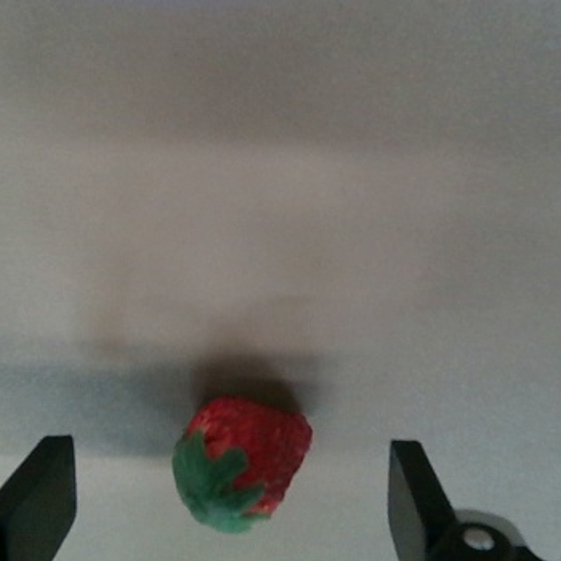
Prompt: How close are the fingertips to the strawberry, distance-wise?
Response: Something like 1.3cm.

